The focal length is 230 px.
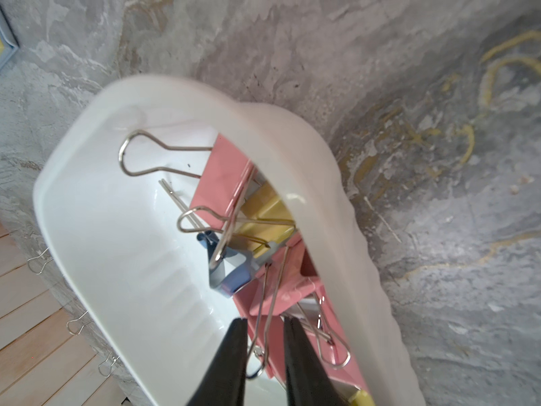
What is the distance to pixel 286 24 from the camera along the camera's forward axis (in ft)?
0.296

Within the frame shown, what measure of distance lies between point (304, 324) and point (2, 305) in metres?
0.633

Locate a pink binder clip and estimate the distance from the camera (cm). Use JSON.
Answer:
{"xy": [293, 291], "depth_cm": 11.7}

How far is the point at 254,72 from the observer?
0.103 metres

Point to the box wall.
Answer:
(325, 196)

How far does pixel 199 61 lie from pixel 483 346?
0.187 meters

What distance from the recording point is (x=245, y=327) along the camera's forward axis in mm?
87

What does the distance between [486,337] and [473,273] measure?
0.110ft

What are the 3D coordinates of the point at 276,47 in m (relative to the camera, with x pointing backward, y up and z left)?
(-0.095, 0.062, -0.003)

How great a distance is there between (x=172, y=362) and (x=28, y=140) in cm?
25.4

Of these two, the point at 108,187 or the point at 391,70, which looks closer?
the point at 391,70

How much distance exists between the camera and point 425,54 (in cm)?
7.7

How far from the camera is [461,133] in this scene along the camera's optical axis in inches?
3.19

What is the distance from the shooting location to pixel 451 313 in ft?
0.357

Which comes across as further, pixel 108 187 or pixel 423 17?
pixel 108 187

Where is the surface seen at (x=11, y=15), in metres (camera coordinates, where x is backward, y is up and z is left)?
(-0.162, 0.130, 0.191)

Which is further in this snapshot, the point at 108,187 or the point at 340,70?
the point at 108,187

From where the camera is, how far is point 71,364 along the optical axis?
49.5cm

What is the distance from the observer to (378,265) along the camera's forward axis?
0.377ft
